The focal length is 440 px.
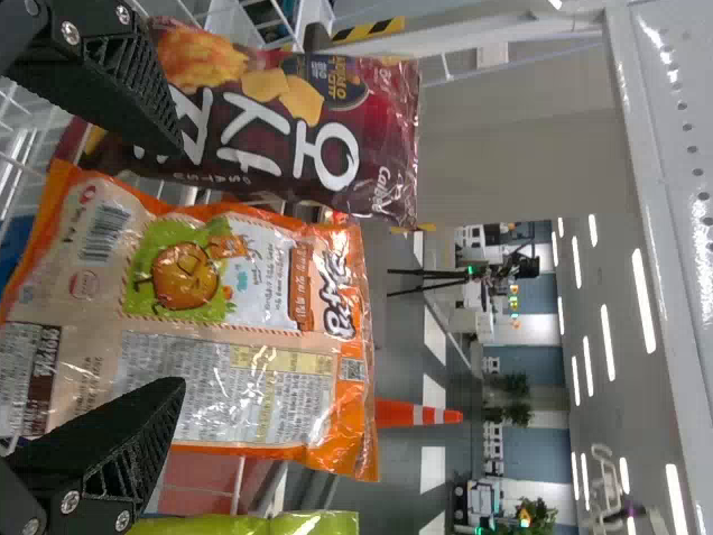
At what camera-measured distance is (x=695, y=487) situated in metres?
0.195

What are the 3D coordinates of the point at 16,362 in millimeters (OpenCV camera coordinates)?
(-161, 45, 208)

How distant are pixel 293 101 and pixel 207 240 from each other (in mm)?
127

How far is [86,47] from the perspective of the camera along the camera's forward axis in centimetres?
10.8

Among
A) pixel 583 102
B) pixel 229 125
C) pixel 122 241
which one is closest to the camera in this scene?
pixel 122 241

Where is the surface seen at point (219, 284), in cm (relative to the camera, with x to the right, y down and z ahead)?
(-7.3, 0.9, 23.6)

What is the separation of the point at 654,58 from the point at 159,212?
1.092ft

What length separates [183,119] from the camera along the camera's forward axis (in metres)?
0.291

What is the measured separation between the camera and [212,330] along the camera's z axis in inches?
9.14

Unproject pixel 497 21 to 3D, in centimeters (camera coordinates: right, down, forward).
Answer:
(11.1, -19.4, 34.3)

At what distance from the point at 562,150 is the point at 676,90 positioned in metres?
1.667

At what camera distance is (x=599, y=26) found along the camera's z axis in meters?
0.332

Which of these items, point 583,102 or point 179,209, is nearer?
point 179,209

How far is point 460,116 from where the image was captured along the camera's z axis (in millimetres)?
1718

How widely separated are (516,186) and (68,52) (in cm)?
213.6

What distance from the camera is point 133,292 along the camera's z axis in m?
0.220

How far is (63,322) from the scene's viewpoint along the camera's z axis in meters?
0.212

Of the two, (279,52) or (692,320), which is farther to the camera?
(279,52)

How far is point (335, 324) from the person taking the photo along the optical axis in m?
0.270

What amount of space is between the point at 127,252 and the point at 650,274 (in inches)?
11.17

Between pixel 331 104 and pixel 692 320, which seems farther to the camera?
pixel 331 104

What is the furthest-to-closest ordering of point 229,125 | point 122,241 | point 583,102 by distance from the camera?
point 583,102
point 229,125
point 122,241

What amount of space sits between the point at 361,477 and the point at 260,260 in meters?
0.144
